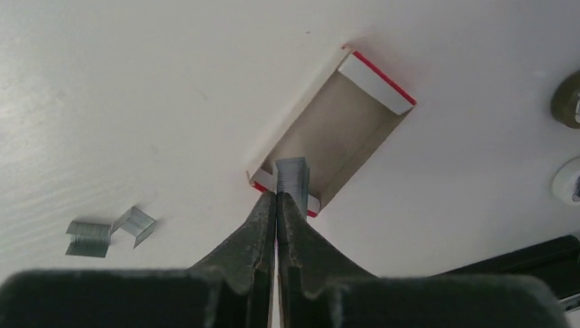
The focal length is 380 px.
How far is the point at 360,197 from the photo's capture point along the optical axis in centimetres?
18.7

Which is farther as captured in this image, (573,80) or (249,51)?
(573,80)

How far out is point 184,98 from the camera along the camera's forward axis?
14.4cm

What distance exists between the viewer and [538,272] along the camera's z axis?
22.9 cm

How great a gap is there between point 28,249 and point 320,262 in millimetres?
149

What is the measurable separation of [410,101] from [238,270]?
0.106 metres

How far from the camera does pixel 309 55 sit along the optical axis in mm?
145

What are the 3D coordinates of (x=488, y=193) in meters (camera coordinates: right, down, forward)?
(0.105, 0.016, 0.203)

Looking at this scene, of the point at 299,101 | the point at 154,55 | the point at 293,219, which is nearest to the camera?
the point at 293,219

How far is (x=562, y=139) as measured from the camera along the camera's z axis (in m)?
0.193

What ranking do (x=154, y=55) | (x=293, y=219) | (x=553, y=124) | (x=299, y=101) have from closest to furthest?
(x=293, y=219) → (x=154, y=55) → (x=299, y=101) → (x=553, y=124)

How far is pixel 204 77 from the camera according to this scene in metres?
0.141

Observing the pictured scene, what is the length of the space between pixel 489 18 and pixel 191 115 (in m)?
0.125

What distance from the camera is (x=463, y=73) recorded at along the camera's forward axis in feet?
0.532

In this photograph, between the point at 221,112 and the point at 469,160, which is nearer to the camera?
the point at 221,112

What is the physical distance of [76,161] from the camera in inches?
5.83

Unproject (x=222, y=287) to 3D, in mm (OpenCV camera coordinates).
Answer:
(-6, 11, 34)

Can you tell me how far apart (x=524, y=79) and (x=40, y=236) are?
0.740 ft

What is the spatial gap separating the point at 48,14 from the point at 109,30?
0.019 metres

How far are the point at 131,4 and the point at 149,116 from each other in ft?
0.134

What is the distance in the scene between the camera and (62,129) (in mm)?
140

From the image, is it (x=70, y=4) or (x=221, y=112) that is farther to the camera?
(x=221, y=112)

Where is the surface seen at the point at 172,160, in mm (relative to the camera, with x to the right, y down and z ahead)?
(-49, -1, 156)
